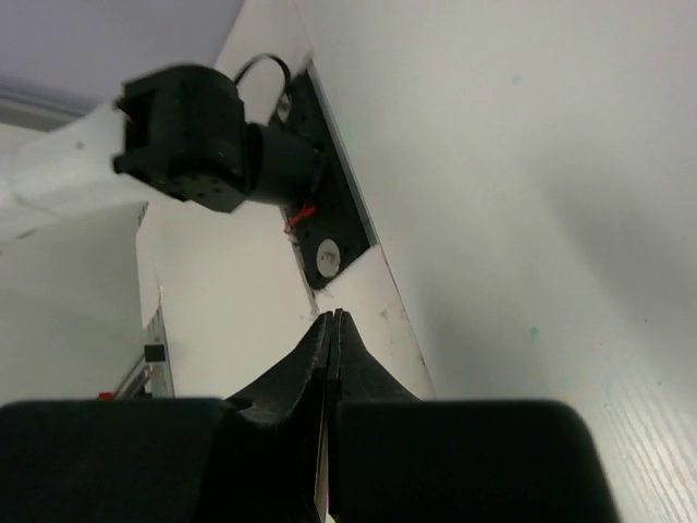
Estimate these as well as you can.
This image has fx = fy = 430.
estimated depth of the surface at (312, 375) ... 89 millimetres.
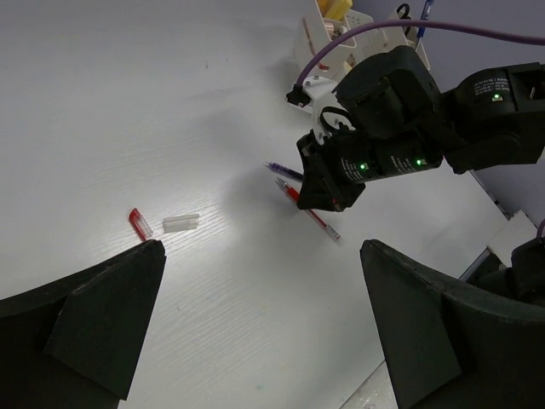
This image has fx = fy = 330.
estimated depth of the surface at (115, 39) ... 476 millimetres.
